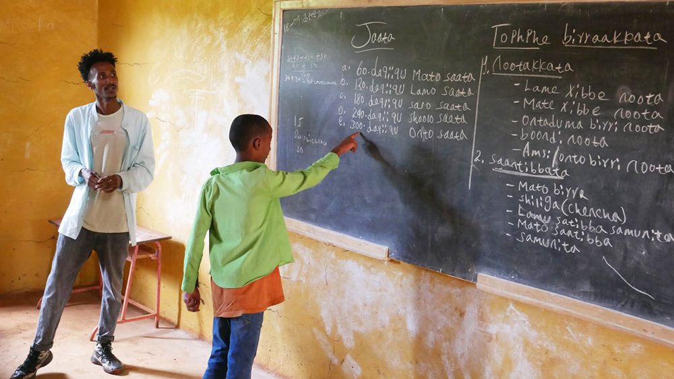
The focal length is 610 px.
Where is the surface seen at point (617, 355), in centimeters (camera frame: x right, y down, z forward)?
(110, 65, 239)

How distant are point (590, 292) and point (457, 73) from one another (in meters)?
1.10

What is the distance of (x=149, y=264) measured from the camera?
494 centimetres

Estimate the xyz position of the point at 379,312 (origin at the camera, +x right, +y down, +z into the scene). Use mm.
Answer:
(229, 661, 3273)

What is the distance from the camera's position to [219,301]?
287 centimetres

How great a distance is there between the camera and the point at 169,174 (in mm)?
4711

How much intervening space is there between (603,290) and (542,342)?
1.27 feet

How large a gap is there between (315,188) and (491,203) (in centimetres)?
115

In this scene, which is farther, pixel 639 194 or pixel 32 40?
pixel 32 40

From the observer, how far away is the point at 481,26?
267 centimetres

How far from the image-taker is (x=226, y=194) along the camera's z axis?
2.77 metres

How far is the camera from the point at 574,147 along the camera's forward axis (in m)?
2.41

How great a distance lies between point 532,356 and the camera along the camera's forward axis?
2656 millimetres

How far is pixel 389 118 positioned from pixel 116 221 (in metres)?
1.80

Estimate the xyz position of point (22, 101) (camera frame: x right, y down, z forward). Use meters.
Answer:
(-2.57, -0.72, 4.99)

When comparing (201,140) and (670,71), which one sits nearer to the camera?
(670,71)

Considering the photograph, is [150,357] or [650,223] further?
[150,357]

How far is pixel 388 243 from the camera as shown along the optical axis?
3137 millimetres

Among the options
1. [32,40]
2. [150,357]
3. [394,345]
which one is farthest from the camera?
[32,40]

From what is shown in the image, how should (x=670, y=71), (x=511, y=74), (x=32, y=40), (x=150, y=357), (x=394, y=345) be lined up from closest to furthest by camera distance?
1. (x=670, y=71)
2. (x=511, y=74)
3. (x=394, y=345)
4. (x=150, y=357)
5. (x=32, y=40)

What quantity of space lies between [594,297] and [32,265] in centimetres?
461

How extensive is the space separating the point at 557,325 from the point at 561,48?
1141mm

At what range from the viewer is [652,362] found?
231 centimetres
